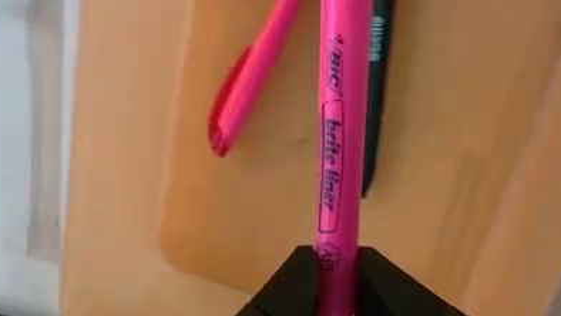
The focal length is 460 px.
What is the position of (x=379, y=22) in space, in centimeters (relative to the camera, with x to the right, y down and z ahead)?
(4.2, -5.8, 19.9)

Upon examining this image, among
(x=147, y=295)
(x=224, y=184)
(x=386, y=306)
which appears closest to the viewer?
(x=386, y=306)

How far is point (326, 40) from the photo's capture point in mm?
94

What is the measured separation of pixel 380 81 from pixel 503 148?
6.3 cm

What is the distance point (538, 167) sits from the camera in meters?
0.201

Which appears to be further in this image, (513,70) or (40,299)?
(40,299)

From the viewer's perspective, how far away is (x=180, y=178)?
9.84 inches

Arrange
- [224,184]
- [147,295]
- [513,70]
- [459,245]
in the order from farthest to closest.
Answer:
[147,295]
[224,184]
[459,245]
[513,70]

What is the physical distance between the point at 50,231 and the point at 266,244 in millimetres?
136

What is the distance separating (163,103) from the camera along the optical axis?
24.3cm

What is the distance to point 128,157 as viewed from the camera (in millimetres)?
256

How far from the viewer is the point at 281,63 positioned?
22.2cm

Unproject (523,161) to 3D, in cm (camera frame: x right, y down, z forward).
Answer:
(10.9, 0.2, 20.3)

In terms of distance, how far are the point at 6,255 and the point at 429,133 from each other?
0.266 meters

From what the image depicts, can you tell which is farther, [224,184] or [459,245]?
[224,184]

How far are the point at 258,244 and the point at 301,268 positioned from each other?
16.0 centimetres

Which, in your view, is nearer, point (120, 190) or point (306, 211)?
point (306, 211)

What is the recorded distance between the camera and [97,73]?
24.9cm

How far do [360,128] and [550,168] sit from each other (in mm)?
148

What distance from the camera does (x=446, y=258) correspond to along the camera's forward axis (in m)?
0.221

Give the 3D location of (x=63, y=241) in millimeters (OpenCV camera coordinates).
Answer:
(-131, 50, 279)

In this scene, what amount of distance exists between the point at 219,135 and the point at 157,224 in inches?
2.66

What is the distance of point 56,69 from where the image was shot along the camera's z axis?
25.5 centimetres
